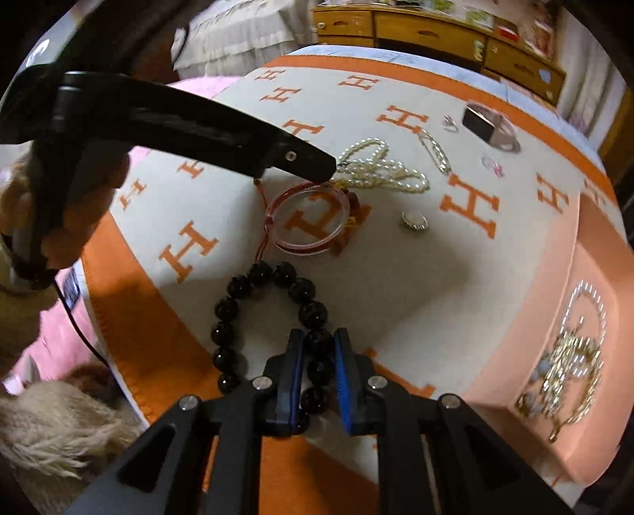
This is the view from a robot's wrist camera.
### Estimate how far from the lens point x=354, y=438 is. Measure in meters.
0.106

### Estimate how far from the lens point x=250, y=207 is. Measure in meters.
0.180

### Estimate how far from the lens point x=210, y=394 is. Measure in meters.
0.127

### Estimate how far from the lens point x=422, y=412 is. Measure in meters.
0.065

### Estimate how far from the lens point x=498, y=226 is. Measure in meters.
0.139

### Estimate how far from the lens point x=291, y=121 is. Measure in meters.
0.224

